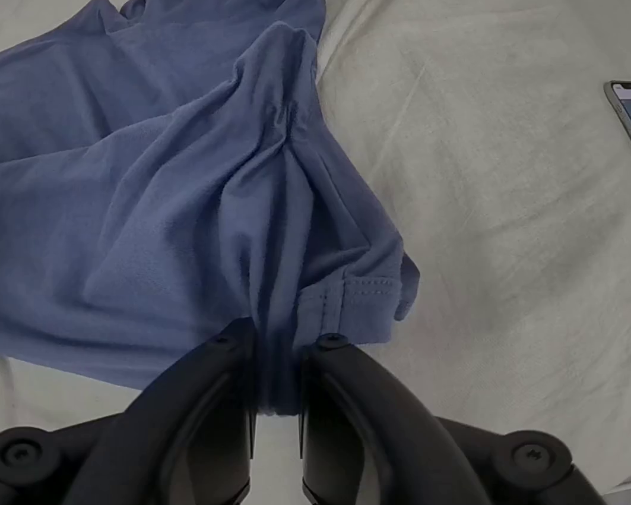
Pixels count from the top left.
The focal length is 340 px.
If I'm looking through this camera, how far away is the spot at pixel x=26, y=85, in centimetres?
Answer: Looks like 19.5 cm.
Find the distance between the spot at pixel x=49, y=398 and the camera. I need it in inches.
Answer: The depth is 5.7 in.
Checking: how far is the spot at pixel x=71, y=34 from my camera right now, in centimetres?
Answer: The depth is 21.1 cm.
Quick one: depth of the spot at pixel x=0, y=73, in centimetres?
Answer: Depth: 20.3 cm.
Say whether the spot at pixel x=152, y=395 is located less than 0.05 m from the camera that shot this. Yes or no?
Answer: no
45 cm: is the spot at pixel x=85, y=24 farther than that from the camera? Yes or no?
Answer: no
